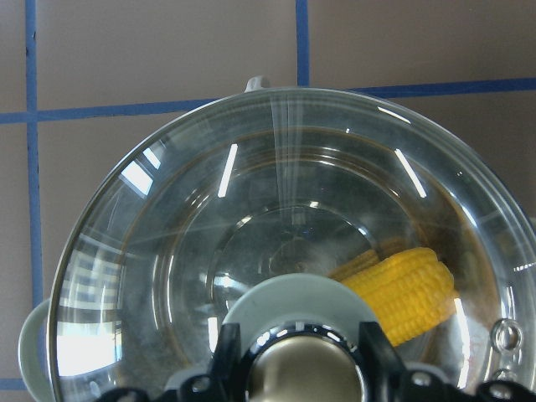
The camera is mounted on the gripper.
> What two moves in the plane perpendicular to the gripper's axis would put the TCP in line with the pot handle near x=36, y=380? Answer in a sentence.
Go 14.2 centimeters left and 4.6 centimeters down.
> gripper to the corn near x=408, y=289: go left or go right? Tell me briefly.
right
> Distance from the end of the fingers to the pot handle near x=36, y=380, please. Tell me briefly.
roughly 15.7 centimeters
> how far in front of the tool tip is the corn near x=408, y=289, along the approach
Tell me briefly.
6.2 centimeters from the fingertips.
